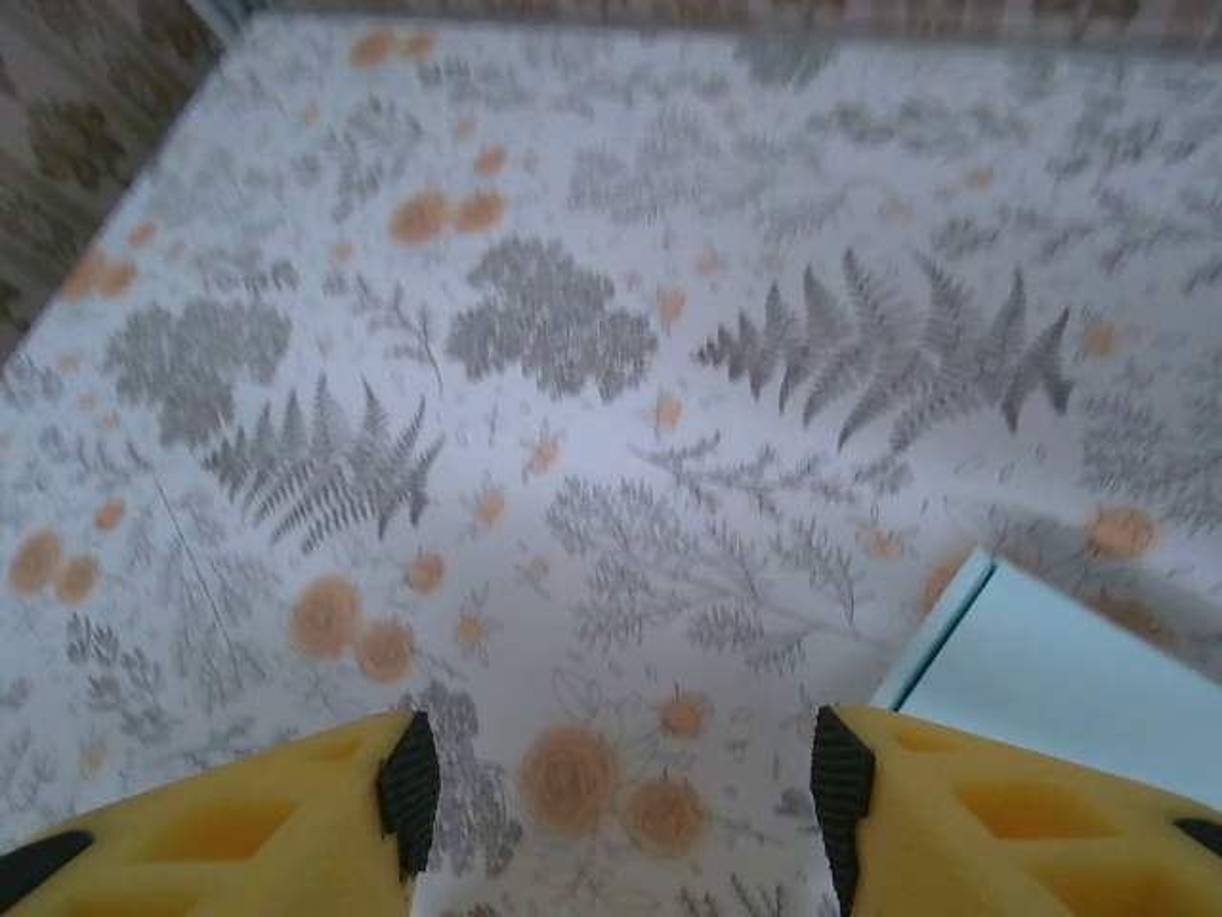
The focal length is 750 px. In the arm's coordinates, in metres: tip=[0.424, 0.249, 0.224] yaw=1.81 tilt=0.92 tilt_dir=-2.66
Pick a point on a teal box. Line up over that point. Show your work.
Teal box: at (1012, 663)
Going straight down, the gripper lands at: (791, 785)
Offset right in the image ≈ 0.076 m
Offset up in the image ≈ 0.032 m
Image right, in the arm's axes = (cos(yaw), sin(yaw)) = (cos(1.81), sin(1.81)) = (-0.237, 0.972)
Image up, in the arm's axes = (-sin(yaw), cos(yaw)) = (-0.972, -0.237)
Move = offset right × image right + offset up × image up = 0.076 × (-0.237, 0.972) + 0.032 × (-0.972, -0.237) = (-0.049, 0.066) m
Target = tip + move = (0.424, 0.249) + (-0.049, 0.066) = (0.375, 0.315) m
Distance to move = √((-0.049)² + 0.066²) = 0.082 m
Lined up to begin with (within 0.02 m)? 0.082 ≥ 0.02, so no
